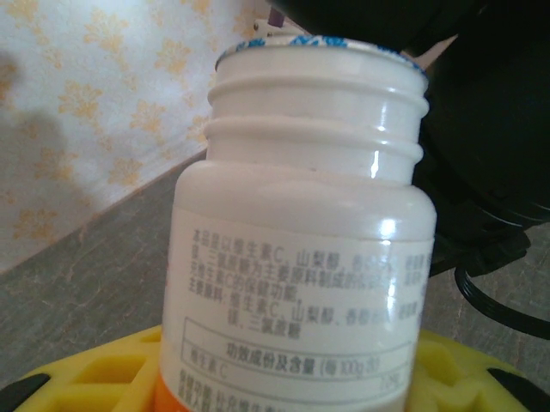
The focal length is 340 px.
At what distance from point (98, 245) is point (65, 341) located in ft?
0.46

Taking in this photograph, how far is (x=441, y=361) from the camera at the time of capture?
0.07 m

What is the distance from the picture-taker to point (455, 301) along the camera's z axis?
1.062 feet

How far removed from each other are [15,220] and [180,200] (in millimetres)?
518

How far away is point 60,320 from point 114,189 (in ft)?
0.69

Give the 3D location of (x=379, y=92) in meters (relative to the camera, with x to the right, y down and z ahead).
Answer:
(0.016, -0.017, 0.051)

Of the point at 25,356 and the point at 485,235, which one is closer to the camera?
the point at 485,235

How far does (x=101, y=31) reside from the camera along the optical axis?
0.42m

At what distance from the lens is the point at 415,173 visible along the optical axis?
96mm

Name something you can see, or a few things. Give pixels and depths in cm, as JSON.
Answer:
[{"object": "white bottle", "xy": [300, 215], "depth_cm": 4.8}]

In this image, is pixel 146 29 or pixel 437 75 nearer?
pixel 437 75

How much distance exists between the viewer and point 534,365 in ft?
0.90

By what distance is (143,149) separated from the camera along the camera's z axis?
1.744 ft

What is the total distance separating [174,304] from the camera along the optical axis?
2.33 inches

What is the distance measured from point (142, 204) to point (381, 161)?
0.52m

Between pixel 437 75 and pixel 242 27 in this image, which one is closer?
pixel 437 75

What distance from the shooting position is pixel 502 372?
5.9 cm

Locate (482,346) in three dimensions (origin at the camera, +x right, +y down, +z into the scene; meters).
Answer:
(0.185, 0.122, 0.292)
